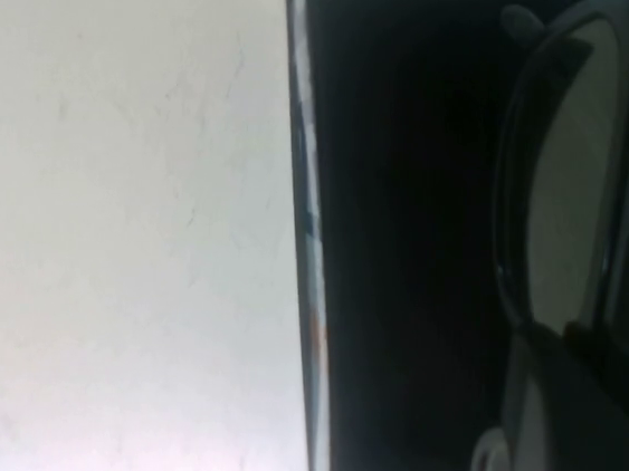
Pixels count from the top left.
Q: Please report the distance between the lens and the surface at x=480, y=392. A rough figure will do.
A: roughly 9 inches
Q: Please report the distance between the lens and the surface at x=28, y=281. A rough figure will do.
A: roughly 8 inches
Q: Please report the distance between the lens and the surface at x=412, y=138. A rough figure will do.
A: roughly 8 inches
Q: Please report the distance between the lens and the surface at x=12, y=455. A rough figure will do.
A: roughly 8 inches
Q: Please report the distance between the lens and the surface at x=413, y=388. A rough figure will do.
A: roughly 9 inches
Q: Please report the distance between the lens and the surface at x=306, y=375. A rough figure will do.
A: roughly 9 inches
